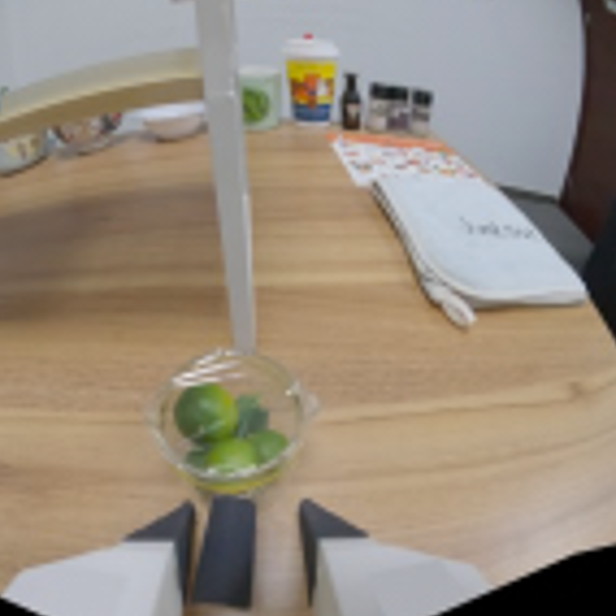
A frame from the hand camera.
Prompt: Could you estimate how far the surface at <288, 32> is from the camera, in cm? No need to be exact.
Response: Approx. 148 centimeters.

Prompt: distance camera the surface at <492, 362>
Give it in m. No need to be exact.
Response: Approx. 0.24 meters.

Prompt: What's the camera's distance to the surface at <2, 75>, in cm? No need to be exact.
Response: Approx. 117 centimeters.

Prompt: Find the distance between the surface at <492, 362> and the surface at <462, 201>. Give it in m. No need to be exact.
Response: Approx. 0.19 meters.

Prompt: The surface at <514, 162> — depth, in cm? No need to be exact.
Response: Approx. 210 centimeters.

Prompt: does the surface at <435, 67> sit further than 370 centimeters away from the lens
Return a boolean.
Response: False

